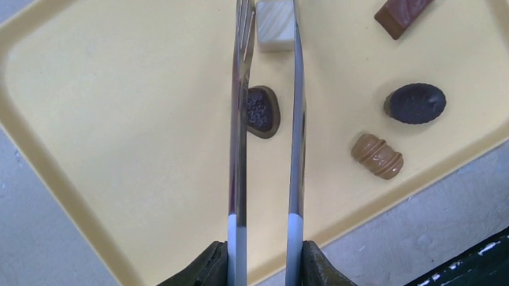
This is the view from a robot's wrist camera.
How wide is the brown chocolate at (373, 152) from the gripper's point of view (inches)? Return JSON.

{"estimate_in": 0.8}

What does the brown chocolate at (373, 152) measure lengthwise (inches)? Return JSON.

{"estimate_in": 1.3}

what is distance between the tray at (103, 70) and the brown chocolate at (373, 152)
Use inches. Return JSON.

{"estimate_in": 7.1}

How far does the tray at (103, 70) lie from the point of view of this shot (inches)? Return JSON.

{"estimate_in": 8.5}

